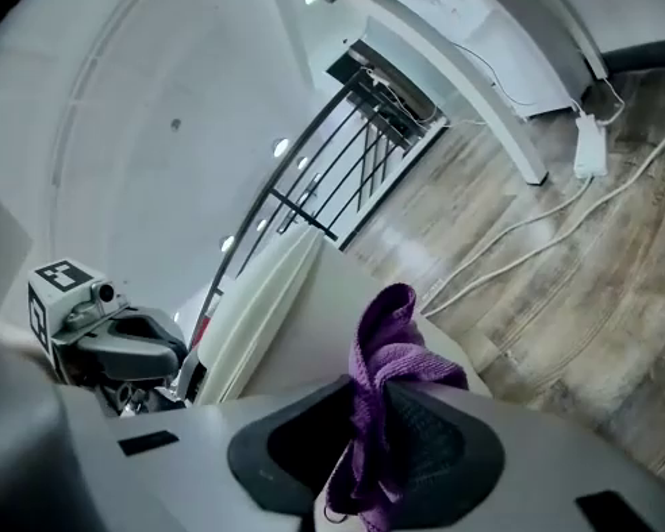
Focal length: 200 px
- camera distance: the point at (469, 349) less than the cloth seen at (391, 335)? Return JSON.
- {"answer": false}
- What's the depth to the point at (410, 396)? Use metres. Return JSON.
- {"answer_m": 0.074}
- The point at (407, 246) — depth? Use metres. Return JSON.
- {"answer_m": 0.886}
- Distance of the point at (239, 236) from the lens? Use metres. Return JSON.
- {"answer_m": 2.220}
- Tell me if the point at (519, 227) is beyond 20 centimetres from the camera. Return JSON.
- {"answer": true}
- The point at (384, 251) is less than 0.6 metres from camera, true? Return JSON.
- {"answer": false}
